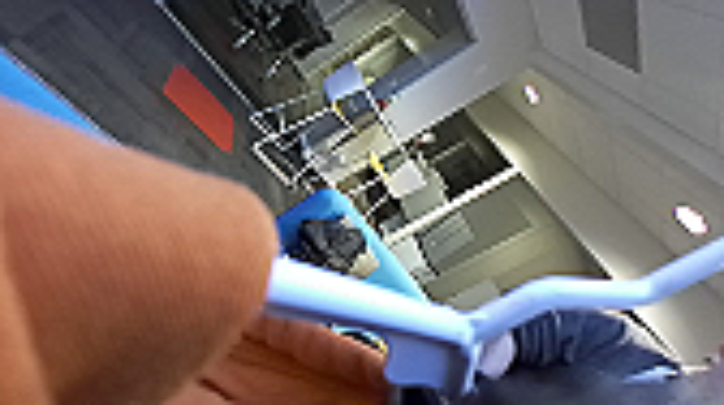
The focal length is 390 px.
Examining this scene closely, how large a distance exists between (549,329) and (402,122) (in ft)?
10.391

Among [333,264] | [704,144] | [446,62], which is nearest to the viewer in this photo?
[333,264]

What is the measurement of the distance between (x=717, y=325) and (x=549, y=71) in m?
2.282

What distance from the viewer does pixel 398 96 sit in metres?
3.570

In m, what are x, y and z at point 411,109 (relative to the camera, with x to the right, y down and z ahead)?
(0.530, -1.000, 3.743)

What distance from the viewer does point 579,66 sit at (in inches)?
121.72

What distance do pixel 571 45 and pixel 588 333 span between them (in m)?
2.969

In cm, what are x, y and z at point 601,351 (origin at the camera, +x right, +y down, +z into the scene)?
(53.7, 30.4, 84.5)

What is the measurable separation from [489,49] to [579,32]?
790 millimetres

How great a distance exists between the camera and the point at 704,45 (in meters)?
1.953

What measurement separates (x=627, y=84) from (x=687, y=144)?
0.589 m

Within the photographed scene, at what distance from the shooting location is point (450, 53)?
3.496 meters

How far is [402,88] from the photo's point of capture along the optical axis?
11.786 feet

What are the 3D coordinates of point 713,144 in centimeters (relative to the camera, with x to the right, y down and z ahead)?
(205.9, -39.8, 221.8)

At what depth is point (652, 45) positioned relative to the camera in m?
2.268

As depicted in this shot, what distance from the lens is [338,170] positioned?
3.848 m

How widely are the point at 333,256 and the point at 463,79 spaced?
277.8 centimetres

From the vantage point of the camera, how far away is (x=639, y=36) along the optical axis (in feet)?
7.634

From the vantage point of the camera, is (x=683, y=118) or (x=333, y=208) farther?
(x=683, y=118)

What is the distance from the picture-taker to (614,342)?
2.765 feet

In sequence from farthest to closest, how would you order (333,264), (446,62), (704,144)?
(446,62) → (704,144) → (333,264)

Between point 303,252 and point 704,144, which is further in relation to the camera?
point 704,144

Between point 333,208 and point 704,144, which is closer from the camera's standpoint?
point 333,208
